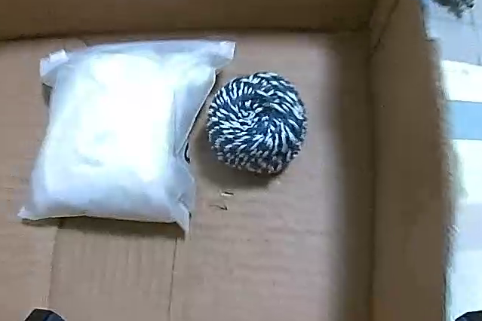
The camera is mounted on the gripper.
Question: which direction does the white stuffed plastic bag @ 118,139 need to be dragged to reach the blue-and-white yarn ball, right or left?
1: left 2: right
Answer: 2: right

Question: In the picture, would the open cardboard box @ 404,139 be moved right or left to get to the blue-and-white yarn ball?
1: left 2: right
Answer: 1: left

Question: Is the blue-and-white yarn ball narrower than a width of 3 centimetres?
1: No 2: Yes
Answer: 1: No

